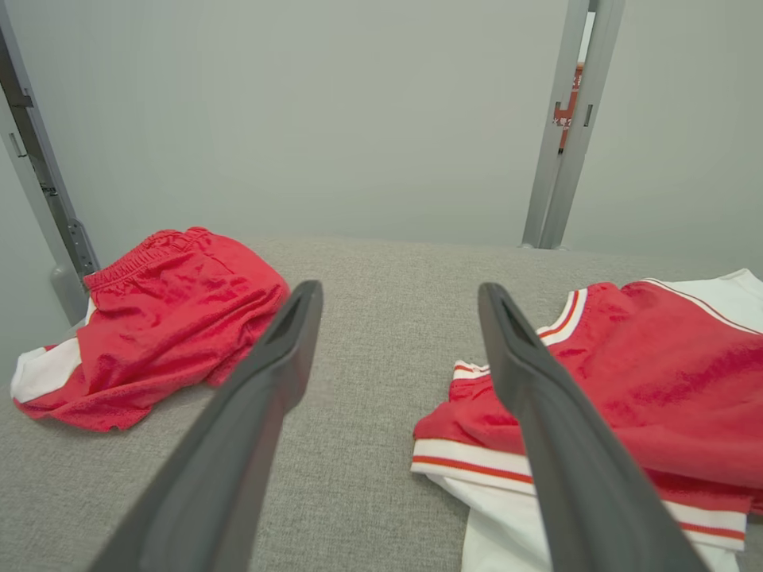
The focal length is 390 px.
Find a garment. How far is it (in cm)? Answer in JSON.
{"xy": [149, 332], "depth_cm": 24.6}
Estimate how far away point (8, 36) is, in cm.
64.2
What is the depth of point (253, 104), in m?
0.676
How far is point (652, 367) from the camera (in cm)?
24.6
